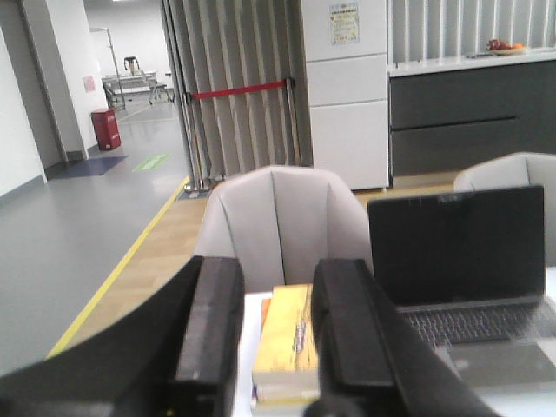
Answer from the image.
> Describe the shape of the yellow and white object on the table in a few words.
A rectangular box shape
> Tell me how much more distant point 113,307 is than the laptop seen at 460,252. Use meters.
1.50
> How far away does the grey armchair seen at 282,222 sit from the point where this was shot, in meters?
1.15
> depth of point 517,57
Use meters.
3.12
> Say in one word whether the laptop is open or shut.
Open
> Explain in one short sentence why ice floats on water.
Ice floats because it is less dense than liquid water.
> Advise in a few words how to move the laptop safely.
Close it gently, then support its base
